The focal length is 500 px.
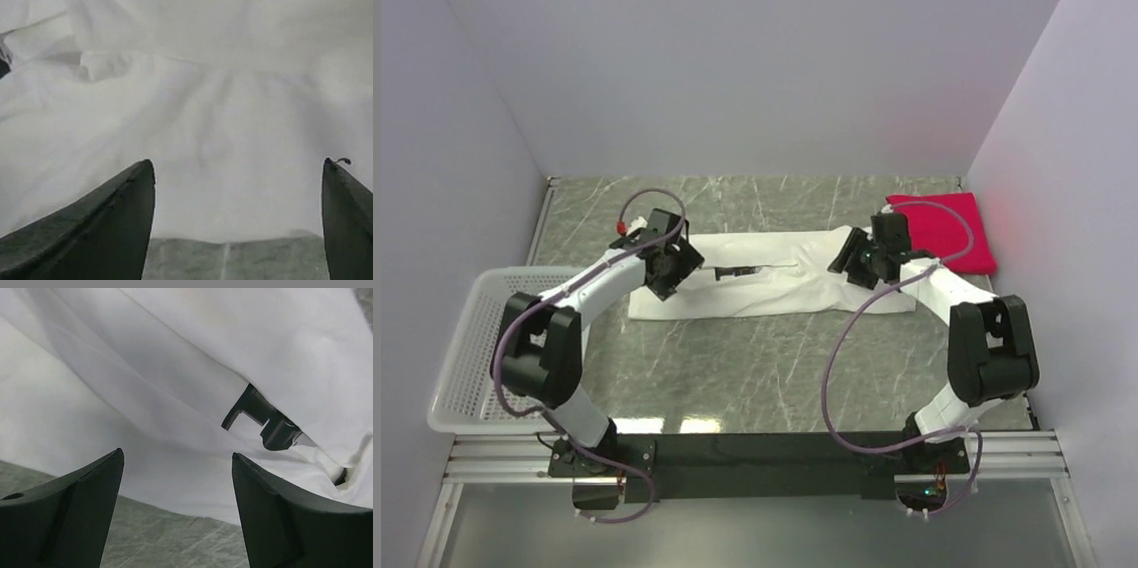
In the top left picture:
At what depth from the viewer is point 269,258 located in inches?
9.58

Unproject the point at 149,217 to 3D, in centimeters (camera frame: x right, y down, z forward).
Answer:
(-1.0, 2.2, 15.0)

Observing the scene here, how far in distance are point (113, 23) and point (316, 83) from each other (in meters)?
0.099

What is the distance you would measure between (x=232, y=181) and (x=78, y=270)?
149mm

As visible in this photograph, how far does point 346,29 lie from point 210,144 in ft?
0.274

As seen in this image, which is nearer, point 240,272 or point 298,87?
point 298,87

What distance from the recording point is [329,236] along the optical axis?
0.131m

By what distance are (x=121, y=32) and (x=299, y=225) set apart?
0.399ft

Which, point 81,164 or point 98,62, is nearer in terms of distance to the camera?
point 98,62

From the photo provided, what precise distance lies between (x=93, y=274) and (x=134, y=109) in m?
0.156

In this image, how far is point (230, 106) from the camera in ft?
0.728

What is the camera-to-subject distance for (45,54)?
28.5cm

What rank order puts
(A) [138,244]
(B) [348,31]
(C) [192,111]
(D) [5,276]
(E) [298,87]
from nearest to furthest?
1. (D) [5,276]
2. (A) [138,244]
3. (B) [348,31]
4. (E) [298,87]
5. (C) [192,111]

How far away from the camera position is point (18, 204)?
0.345m

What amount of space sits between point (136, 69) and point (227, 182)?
6.9 cm

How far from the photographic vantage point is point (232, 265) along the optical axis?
0.259m

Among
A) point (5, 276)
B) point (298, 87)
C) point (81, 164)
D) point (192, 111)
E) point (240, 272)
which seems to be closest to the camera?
point (5, 276)

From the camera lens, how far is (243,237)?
24.6cm

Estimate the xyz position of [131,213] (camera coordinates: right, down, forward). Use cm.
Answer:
(-1.3, 1.8, 12.8)

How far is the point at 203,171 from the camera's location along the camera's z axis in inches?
9.49

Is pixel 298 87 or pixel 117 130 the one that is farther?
pixel 117 130

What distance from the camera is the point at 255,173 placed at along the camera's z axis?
229mm

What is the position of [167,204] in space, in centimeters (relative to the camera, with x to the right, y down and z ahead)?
(-0.9, 3.2, 25.8)
